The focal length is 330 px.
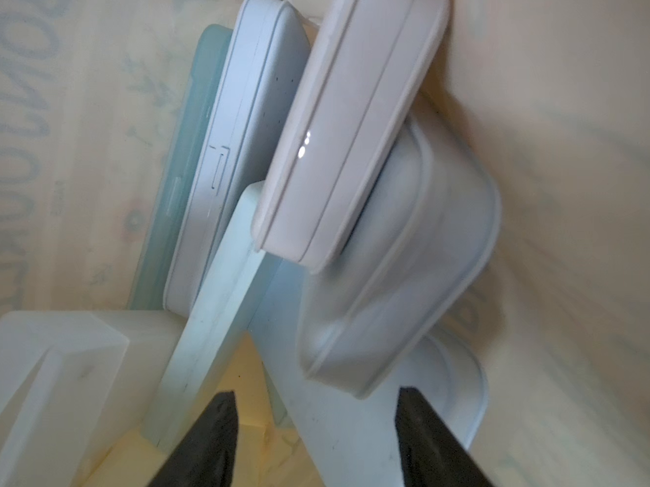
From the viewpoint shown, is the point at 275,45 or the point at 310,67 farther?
the point at 275,45

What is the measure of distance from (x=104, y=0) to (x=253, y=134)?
96 mm

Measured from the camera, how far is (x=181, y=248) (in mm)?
195

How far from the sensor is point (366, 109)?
10.3 cm

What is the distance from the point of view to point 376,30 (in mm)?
96

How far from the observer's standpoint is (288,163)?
0.107m

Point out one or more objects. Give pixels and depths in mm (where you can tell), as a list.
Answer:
- rounded grey case [400, 272]
- slim blue case [215, 298]: 178 mm
- pale flat pencil case [332, 451]

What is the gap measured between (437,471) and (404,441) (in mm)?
19

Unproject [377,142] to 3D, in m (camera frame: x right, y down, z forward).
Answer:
(0.017, -0.031, 0.107)

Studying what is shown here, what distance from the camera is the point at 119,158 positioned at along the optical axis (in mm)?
187

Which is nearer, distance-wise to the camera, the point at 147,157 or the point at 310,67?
the point at 310,67

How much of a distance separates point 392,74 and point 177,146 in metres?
0.148

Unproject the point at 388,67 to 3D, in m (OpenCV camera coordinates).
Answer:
(0.019, -0.050, 0.100)

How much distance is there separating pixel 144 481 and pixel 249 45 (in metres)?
0.224

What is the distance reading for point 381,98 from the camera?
4.04 inches

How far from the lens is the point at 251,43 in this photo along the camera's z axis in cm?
15.3

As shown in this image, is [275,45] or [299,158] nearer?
[299,158]

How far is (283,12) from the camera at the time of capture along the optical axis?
0.149 m
